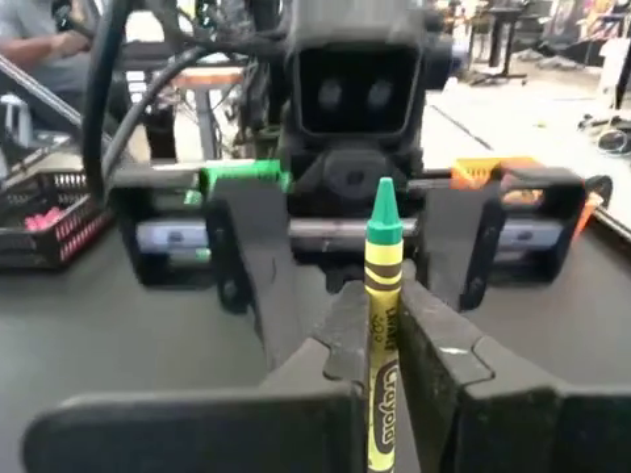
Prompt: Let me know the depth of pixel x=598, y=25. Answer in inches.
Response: About 149.8 in

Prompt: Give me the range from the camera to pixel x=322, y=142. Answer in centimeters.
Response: About 16.7 cm

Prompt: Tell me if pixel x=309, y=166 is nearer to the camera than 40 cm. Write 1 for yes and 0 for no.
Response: 1

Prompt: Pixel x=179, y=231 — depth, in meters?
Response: About 0.173 m

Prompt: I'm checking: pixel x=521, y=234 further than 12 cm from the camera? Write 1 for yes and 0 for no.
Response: 1

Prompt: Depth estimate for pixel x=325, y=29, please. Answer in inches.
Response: About 5.4 in

